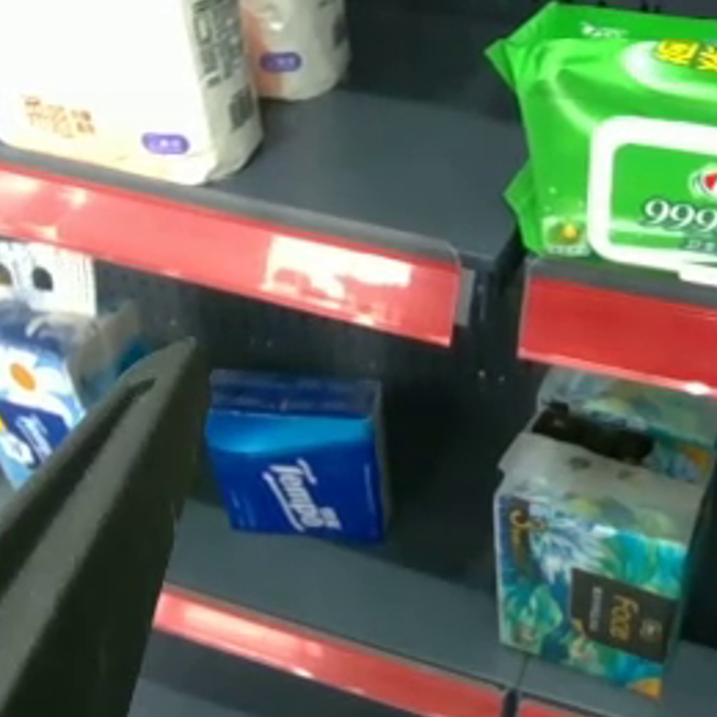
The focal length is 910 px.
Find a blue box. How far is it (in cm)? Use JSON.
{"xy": [293, 428], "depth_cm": 72.5}
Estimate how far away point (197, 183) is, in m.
0.47
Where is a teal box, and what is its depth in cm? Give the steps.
Pixel: (594, 517)
Opposite edges: (497, 535), (685, 592)
Apparent span = sqrt((685 - 497)^2 + (592 - 535)^2) = 196 px
Actual span: about 13.1 cm
Depth = focal length * actual span / apparent span = 910 * 13.1 / 196 = 60.8 cm
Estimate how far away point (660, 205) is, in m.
0.38
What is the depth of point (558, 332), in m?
0.43
